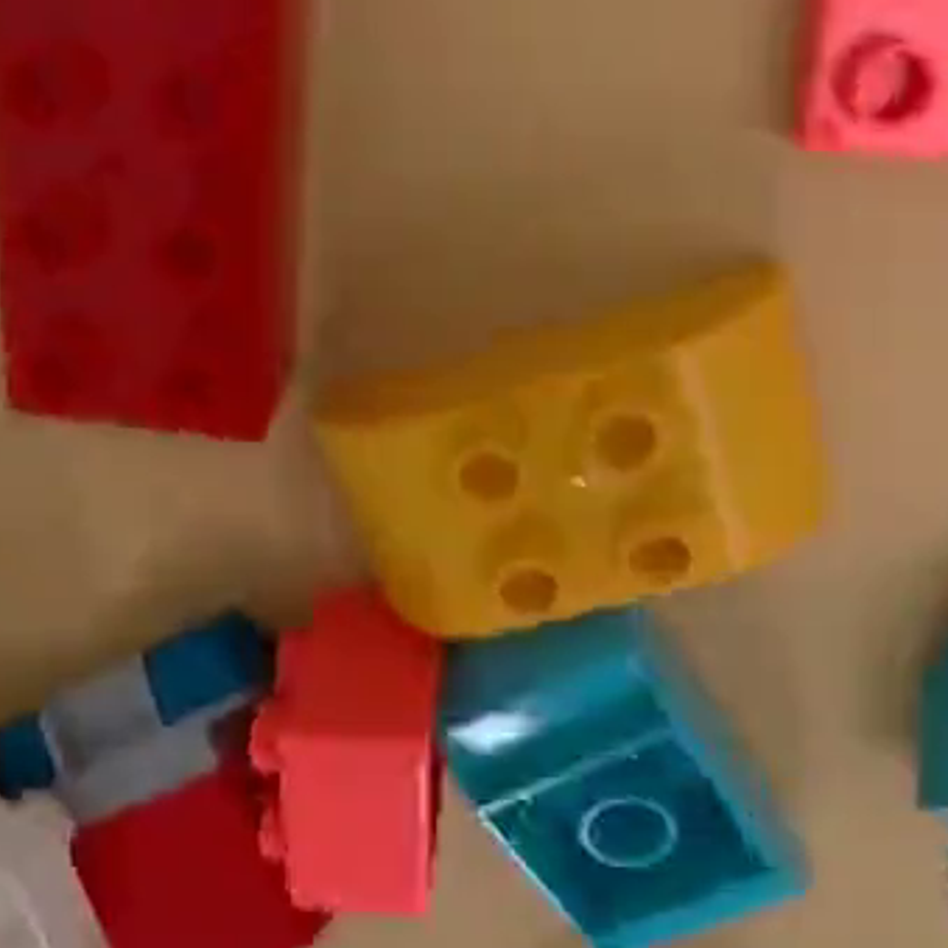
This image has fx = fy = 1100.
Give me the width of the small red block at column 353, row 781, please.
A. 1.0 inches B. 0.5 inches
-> A. 1.0 inches
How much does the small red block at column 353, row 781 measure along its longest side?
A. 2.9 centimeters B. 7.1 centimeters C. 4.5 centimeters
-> C. 4.5 centimeters
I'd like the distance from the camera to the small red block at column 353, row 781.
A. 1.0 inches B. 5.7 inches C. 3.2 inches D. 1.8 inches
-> B. 5.7 inches
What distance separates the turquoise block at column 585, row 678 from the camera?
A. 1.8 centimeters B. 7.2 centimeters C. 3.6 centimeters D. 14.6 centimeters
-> D. 14.6 centimeters
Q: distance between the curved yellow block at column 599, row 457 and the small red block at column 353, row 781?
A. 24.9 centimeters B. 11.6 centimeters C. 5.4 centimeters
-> C. 5.4 centimeters
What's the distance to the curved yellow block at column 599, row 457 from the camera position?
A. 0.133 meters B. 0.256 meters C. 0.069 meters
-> A. 0.133 meters
